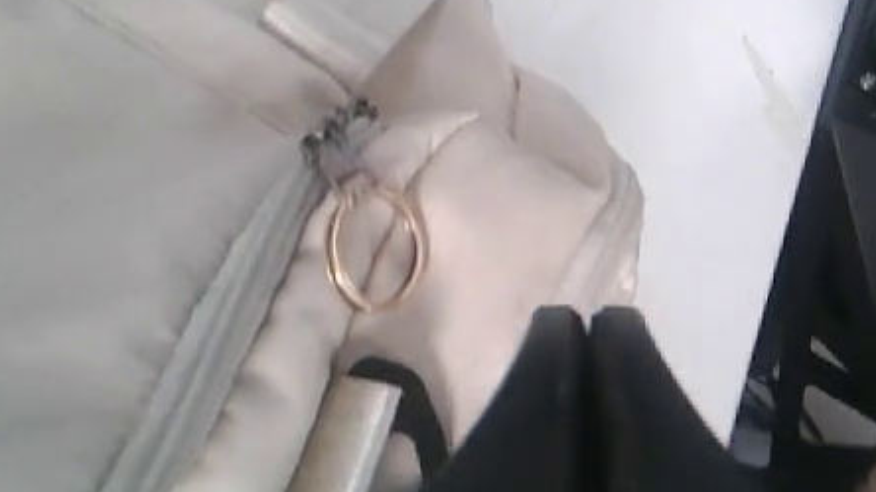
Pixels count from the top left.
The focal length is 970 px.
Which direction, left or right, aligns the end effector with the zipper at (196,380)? left
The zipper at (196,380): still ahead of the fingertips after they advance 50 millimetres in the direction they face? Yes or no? yes
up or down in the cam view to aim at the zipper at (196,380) down
